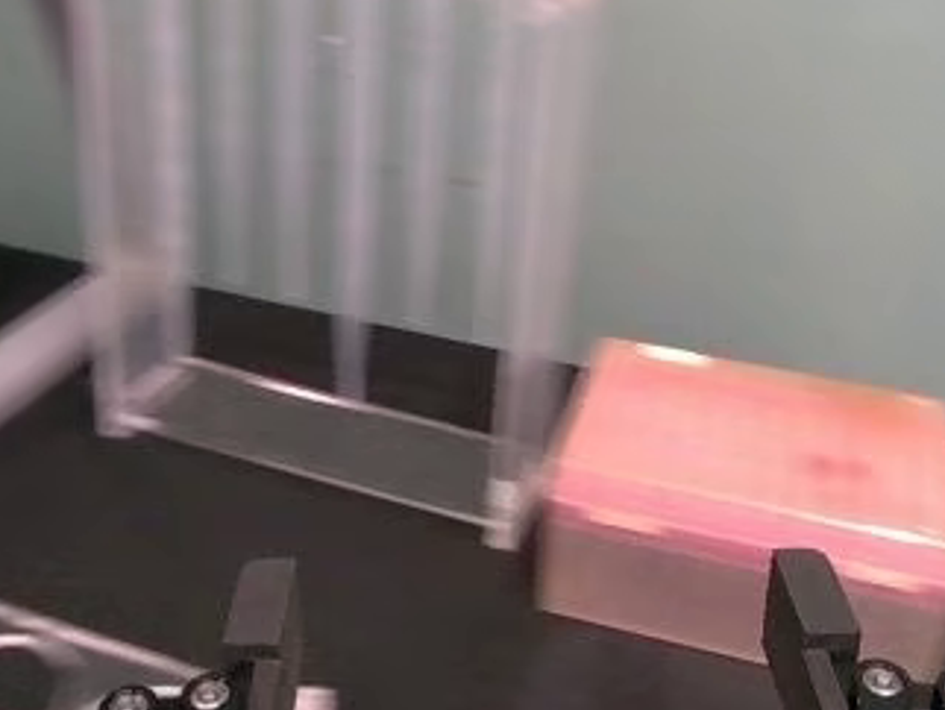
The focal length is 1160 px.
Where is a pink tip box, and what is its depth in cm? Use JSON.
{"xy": [699, 467], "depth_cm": 33.5}
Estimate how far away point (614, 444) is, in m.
0.343
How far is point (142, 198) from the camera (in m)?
0.403
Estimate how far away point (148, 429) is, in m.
0.427
